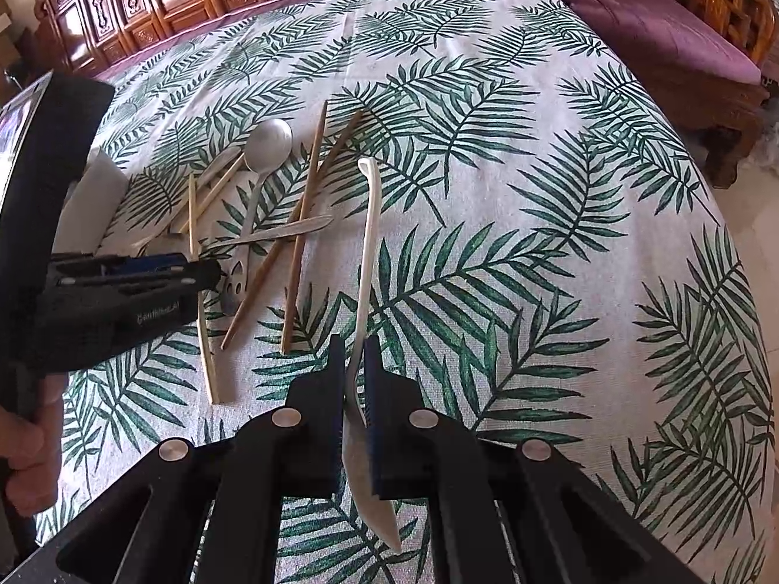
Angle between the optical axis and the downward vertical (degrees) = 28
